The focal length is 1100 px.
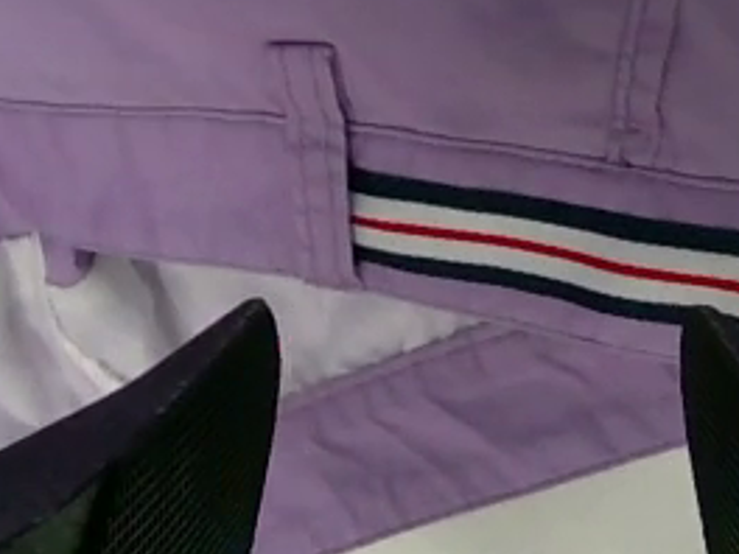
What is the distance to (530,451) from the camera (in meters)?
0.24

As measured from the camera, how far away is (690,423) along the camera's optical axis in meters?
0.14

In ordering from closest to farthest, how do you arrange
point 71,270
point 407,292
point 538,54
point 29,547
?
point 29,547 → point 538,54 → point 407,292 → point 71,270

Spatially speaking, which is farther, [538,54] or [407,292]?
[407,292]

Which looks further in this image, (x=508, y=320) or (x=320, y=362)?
(x=320, y=362)

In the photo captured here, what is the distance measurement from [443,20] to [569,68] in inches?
0.87

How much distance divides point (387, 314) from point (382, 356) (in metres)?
0.01

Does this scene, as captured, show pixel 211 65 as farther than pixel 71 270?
No

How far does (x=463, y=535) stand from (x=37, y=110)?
150mm

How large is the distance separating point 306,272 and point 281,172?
0.070 ft

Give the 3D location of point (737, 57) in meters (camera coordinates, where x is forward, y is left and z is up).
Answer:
(0.167, -0.058, 0.035)

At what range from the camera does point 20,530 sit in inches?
2.96

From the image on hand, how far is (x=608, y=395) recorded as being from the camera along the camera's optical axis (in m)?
0.23

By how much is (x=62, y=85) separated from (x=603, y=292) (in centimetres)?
11.7

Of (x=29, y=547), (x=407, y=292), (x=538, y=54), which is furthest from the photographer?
(x=407, y=292)

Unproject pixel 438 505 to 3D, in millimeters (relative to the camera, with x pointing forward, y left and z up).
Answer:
(262, -17, -53)

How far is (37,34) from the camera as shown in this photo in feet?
0.73

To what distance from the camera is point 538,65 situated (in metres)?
0.18

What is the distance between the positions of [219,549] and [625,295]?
0.09m

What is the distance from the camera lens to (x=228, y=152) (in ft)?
0.69

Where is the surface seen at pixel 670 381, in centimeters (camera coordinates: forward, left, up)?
(21.6, -6.0, -2.1)

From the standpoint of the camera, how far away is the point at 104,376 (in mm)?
264

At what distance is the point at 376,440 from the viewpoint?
26.4 cm
